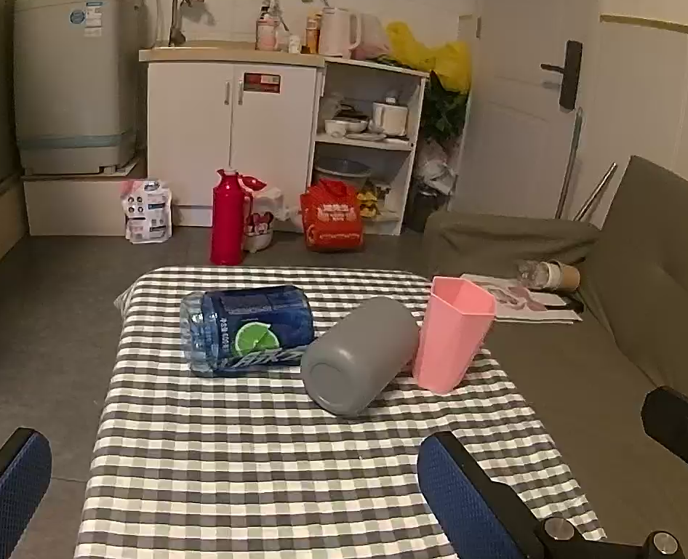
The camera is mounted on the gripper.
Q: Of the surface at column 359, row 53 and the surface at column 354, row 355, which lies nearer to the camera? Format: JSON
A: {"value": "surface at column 354, row 355"}
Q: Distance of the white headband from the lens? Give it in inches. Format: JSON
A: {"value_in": null}
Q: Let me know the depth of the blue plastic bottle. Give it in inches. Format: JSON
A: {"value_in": 14.3}
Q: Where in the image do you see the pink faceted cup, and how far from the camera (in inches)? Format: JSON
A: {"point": [455, 334], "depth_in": 14.9}
